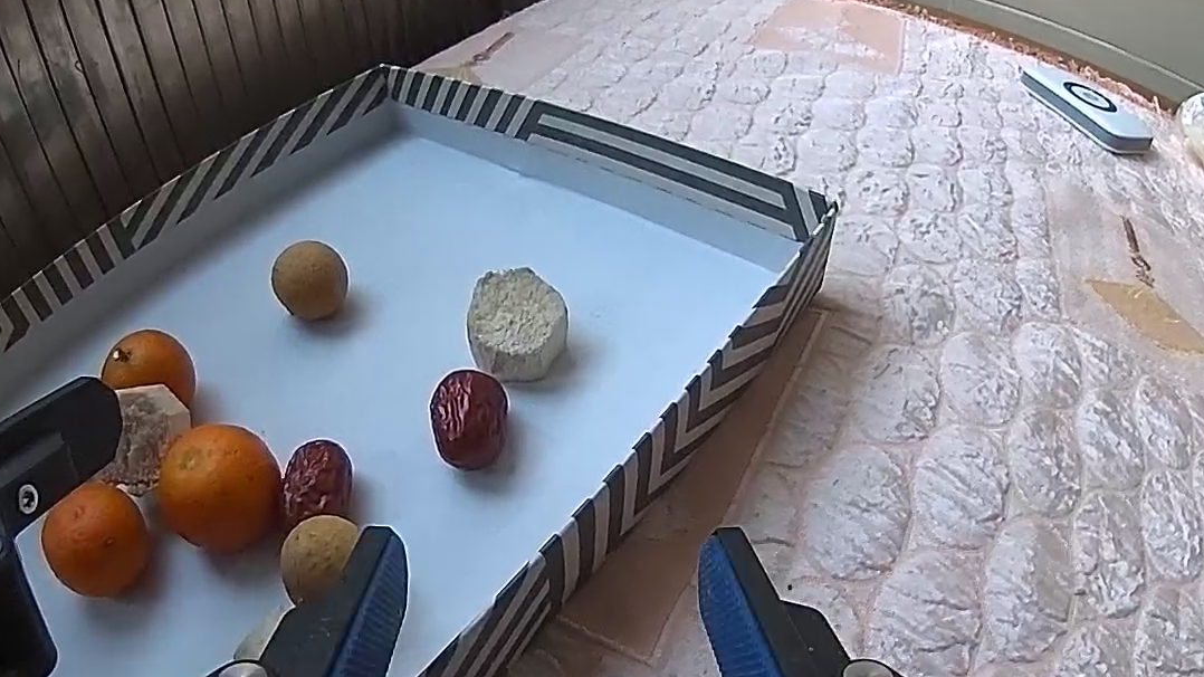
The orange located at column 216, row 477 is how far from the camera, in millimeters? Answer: Close to 157 mm.
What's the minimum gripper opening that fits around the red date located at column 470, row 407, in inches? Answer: Maybe 0.8 in.
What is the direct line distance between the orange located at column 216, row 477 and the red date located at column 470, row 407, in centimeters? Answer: Estimated: 6.8 cm.
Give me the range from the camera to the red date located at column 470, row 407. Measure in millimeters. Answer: It's roughly 177 mm from the lens.
